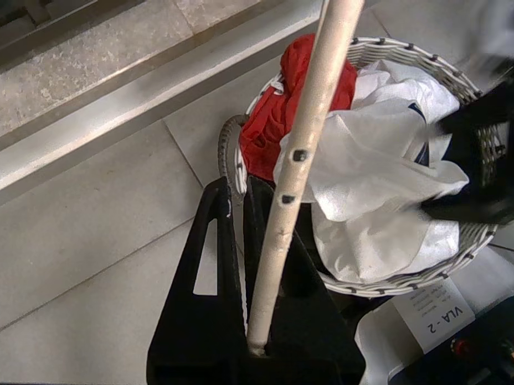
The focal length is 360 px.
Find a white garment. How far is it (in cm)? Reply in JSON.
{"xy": [380, 241], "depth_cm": 41.9}
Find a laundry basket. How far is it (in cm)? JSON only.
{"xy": [370, 48], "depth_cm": 52.1}
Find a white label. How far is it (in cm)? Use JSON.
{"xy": [434, 310], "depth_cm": 54.8}
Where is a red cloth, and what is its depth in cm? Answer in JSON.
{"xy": [267, 128], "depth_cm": 49.2}
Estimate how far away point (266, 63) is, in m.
0.868
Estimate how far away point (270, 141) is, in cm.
49.4
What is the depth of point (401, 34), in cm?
88.5
